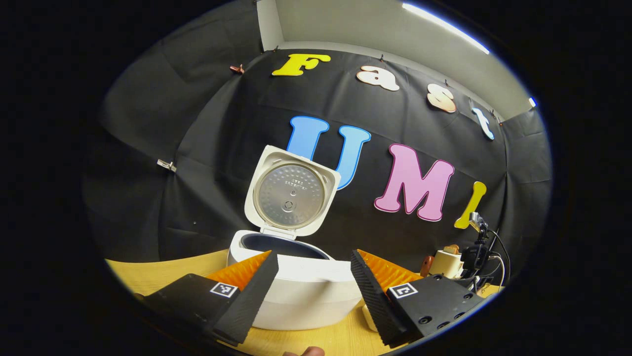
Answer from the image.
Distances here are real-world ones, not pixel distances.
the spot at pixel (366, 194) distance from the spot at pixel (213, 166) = 68.1 cm
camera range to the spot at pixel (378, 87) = 61.4 cm
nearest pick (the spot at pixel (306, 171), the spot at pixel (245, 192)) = The spot at pixel (306, 171)
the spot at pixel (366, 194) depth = 57.3 cm
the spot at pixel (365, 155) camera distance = 57.4 cm
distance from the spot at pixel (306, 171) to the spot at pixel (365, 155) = 26.5 cm
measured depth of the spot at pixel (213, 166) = 61.7 cm
